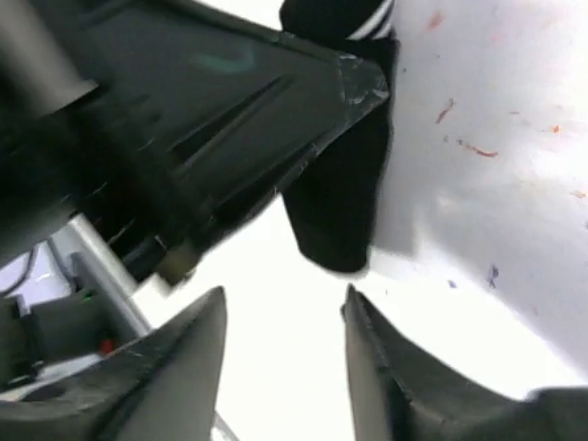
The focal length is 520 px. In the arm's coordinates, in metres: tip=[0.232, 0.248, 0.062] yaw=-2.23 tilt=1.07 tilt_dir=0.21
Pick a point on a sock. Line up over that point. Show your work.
Sock: at (340, 1)
Spot straight below the gripper: (417, 266)
Error right in the picture ≈ -0.018 m
Error up in the picture ≈ 0.086 m
Picture right, in the arm's axes = (cos(yaw), sin(yaw)) = (cos(-2.23), sin(-2.23)) = (-0.612, -0.790)
Picture up, in the arm's axes = (-sin(yaw), cos(yaw)) = (0.790, -0.612)
Move = error right × picture right + error up × picture up = -0.018 × (-0.612, -0.790) + 0.086 × (0.790, -0.612) = (0.079, -0.038) m
New position = tip + move = (0.232, 0.248) + (0.079, -0.038) = (0.311, 0.210) m
Length of the move = √(0.079² + (-0.038)²) = 0.088 m
Already lined up (within 0.02 m)? 0.088 ≥ 0.02, so no
